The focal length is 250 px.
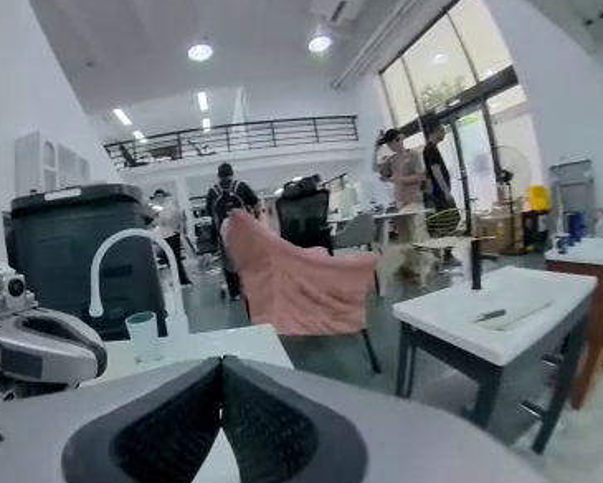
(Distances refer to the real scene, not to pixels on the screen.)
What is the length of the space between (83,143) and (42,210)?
294.0 centimetres

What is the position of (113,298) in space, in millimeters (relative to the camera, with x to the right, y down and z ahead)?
(-662, 217, 714)

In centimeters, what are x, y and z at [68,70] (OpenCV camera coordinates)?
(-537.1, -437.4, 358.1)

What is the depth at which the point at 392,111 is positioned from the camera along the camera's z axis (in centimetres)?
631.0

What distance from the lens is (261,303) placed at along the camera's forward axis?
1137 millimetres

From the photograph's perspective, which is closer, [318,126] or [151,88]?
[151,88]

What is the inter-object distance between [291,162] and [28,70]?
5841mm

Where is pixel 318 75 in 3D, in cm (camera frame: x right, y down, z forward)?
(71.1, -475.6, 661.3)

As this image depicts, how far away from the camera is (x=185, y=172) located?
18.701 ft

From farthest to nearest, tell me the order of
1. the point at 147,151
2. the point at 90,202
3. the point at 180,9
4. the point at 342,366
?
the point at 147,151 → the point at 180,9 → the point at 342,366 → the point at 90,202

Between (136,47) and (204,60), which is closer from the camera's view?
(136,47)

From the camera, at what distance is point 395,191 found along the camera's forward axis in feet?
9.207

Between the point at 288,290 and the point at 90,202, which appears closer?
the point at 90,202

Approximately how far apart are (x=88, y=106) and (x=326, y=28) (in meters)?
6.549

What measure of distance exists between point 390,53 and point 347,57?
117.5 centimetres

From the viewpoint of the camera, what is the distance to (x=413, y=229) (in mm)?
2545

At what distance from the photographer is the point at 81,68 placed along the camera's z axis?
12.402ft

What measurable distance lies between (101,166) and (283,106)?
5.050 m

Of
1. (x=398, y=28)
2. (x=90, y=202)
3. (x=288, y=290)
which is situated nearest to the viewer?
(x=90, y=202)

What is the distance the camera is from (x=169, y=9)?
3472 millimetres

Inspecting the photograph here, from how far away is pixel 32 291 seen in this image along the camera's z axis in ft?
1.789

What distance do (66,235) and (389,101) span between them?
24.572 ft

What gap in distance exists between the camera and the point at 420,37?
15.521 ft
